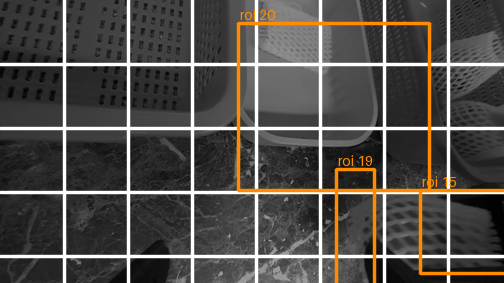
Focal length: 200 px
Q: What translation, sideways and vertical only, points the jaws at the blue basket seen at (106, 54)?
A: 157 millimetres to the left; 64 millimetres up
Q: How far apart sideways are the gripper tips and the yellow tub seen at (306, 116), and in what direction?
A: 53 millimetres to the right
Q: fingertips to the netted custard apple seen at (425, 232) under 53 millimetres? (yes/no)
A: no
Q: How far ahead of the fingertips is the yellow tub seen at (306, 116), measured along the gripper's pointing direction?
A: 181 millimetres
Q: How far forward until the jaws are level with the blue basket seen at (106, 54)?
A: 152 millimetres
